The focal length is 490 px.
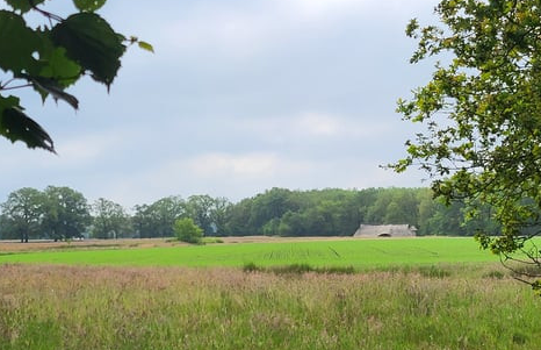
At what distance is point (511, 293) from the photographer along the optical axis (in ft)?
47.0

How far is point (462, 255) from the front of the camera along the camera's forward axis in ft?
144

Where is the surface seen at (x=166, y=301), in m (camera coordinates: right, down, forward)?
(-2.60, 3.17, 12.41)

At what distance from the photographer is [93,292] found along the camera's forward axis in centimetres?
1436

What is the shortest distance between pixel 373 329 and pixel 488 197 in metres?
4.49

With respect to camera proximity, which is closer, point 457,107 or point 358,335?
point 457,107

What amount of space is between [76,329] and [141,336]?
1.40m

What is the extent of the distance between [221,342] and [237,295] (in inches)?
190

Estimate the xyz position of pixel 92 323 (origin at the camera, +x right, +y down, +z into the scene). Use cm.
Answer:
(-345, 287, 965)

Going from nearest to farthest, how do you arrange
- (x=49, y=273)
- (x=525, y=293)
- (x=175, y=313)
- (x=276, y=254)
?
(x=175, y=313)
(x=525, y=293)
(x=49, y=273)
(x=276, y=254)

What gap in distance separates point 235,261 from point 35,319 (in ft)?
106

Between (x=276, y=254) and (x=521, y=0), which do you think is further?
(x=276, y=254)

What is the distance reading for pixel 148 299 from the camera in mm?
12871

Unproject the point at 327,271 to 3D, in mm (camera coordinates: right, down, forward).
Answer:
(2761, 4581, 23312)

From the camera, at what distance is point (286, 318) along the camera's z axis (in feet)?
33.9

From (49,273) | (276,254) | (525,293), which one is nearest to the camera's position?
(525,293)

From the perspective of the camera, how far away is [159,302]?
1233 cm

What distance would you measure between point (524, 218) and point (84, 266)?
25.4m

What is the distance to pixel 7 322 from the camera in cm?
970

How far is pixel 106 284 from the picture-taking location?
1667 centimetres

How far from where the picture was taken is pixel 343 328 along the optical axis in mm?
9690

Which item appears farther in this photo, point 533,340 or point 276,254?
point 276,254

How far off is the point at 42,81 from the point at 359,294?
1336 cm
